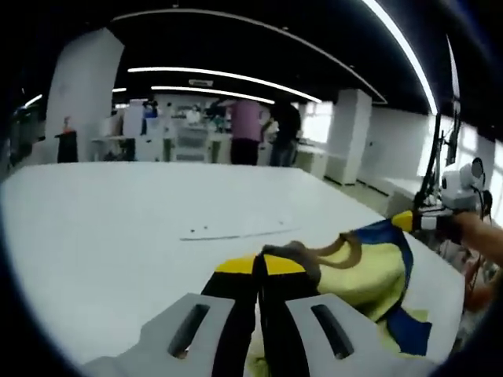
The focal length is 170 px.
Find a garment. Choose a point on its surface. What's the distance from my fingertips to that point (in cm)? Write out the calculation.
Where the fingertips would meet: pixel (255, 249), depth ~ 12.4 cm
Garment: pixel (244, 148), depth ~ 201.7 cm
Ahead = object depth - fingertip depth = 201.7 - 12.4 = 189.3 cm
Right of the fingertips ~ -17.5 cm
Down from the fingertips ~ -49.1 cm
Straight-line distance = sqrt(ahead**2 + right**2 + down**2) = sqrt(189.3**2 + (-17.5)**2 + (-49.1)**2) = 196.3 cm
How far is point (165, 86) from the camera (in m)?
4.485
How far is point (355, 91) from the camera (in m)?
3.401
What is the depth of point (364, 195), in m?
3.393
